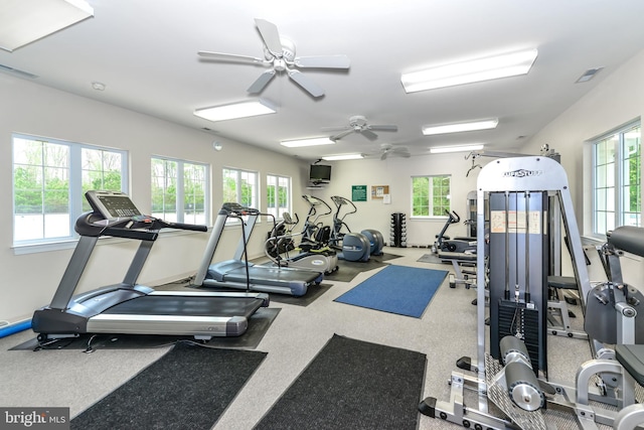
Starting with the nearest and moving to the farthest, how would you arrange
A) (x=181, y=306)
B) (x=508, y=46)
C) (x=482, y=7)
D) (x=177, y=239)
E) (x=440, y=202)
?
1. (x=482, y=7)
2. (x=508, y=46)
3. (x=181, y=306)
4. (x=177, y=239)
5. (x=440, y=202)

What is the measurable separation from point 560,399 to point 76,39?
180 inches

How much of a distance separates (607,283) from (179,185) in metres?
5.44

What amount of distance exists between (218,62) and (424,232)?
6.88m

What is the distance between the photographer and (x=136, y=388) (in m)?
2.08

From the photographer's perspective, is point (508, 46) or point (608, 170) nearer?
point (508, 46)

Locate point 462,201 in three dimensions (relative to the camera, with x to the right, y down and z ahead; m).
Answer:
(3.78, -0.35, 7.66)

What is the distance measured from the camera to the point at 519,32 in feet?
7.53

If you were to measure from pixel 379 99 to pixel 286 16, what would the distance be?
1.93 metres

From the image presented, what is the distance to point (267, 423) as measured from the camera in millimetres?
1738

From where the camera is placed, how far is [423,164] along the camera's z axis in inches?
316

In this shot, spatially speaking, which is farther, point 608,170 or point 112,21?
point 608,170

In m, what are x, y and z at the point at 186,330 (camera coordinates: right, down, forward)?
(-1.27, 1.09, 2.68)

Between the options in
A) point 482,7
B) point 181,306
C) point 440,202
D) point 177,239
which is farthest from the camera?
point 440,202

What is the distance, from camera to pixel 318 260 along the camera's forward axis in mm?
5367

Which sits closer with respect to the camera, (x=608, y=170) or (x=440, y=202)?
(x=608, y=170)

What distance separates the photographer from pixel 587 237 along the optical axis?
3.76 m

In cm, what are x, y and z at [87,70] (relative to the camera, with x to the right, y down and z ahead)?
(-243, -149, 294)

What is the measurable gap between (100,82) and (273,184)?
463 cm

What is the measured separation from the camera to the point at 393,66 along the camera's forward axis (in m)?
2.86

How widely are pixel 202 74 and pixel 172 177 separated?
246 cm

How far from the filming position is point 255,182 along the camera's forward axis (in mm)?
6879

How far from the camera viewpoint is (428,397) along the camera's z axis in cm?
193
